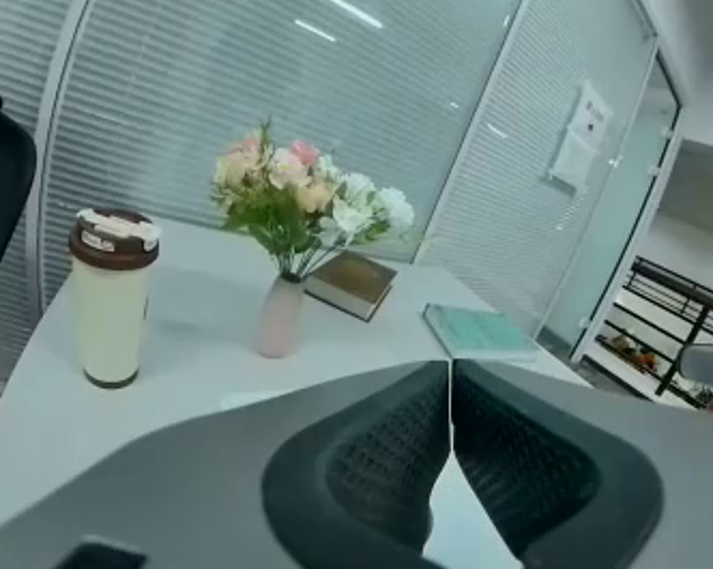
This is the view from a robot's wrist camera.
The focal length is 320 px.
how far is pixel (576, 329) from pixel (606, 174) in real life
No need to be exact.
I get 54 inches.
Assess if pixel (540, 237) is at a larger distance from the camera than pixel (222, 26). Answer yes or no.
Yes.
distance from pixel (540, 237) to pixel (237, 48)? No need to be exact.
roughly 57 inches
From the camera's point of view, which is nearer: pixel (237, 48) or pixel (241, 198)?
Pretty sure it's pixel (241, 198).
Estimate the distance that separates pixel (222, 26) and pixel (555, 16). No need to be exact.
46 inches
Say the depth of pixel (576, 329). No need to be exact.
The camera is 89 inches from pixel (576, 329).
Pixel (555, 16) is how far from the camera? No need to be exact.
About 32 inches from the camera.
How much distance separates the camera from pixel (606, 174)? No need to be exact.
Pixel (606, 174) sits about 56 inches away.
